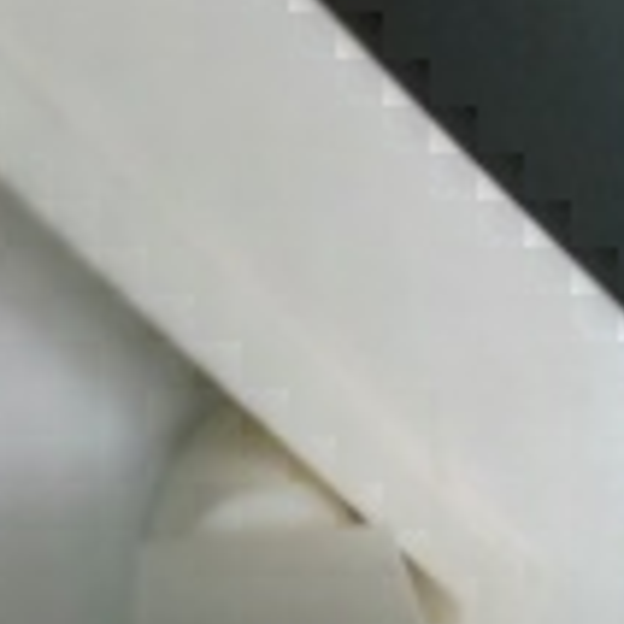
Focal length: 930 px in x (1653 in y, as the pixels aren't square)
Q: How far is point (238, 220) from where the picture was taken (cm)? A rough figure will do. Tell me briefly.
A: 11 cm from the camera.
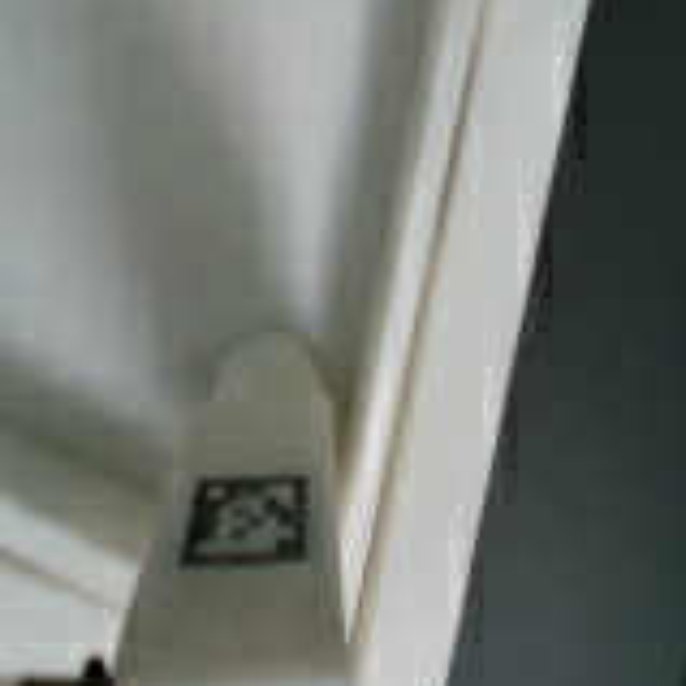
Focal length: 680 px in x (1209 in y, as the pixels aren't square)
Q: How far is point (632, 368) from where the picture was taken (cm)? A rough figure will do. Tell me briefly.
A: 19 cm from the camera.
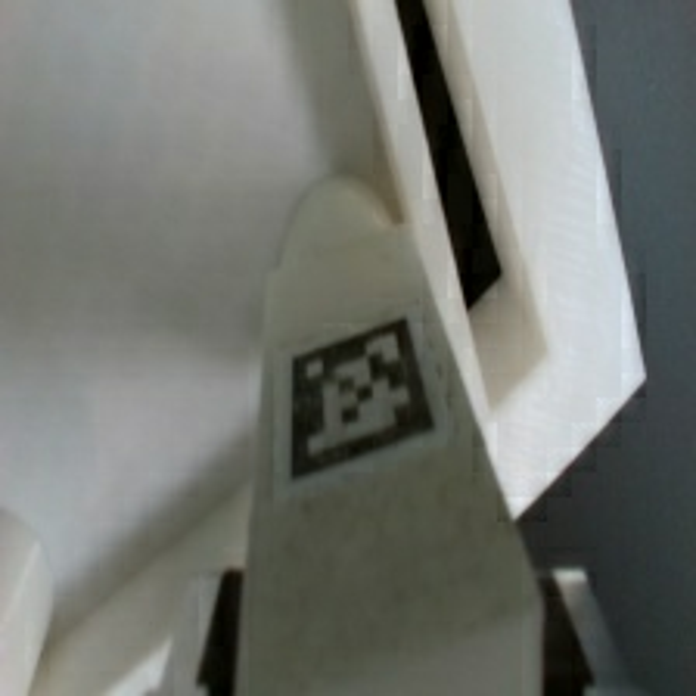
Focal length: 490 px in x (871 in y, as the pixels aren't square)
Q: How far is point (421, 514) from where the picture was taken (cm)? A rough figure will do. Tell me briefly.
A: 5 cm from the camera.
